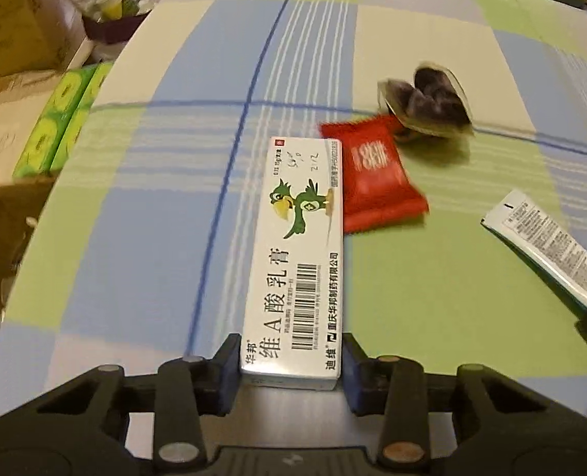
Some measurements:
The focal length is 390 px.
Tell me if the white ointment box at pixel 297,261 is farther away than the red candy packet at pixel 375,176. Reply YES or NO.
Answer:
NO
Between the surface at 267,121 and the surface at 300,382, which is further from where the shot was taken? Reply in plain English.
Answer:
Of the surface at 300,382 and the surface at 267,121, the camera is farther from the surface at 267,121.
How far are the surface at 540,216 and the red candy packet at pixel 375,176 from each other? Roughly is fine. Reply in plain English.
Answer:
Measured in 3D, the distance from the surface at 540,216 to the red candy packet at pixel 375,176 is 110 millimetres.
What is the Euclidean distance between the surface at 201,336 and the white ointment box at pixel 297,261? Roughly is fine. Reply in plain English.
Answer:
The surface at 201,336 and the white ointment box at pixel 297,261 sit about 59 millimetres from each other.
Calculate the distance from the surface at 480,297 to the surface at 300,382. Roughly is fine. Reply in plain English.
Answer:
The surface at 480,297 and the surface at 300,382 are 103 millimetres apart.
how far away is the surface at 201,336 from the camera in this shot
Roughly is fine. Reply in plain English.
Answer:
The distance between the lens and the surface at 201,336 is 171 millimetres.
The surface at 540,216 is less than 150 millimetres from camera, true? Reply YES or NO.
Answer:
NO
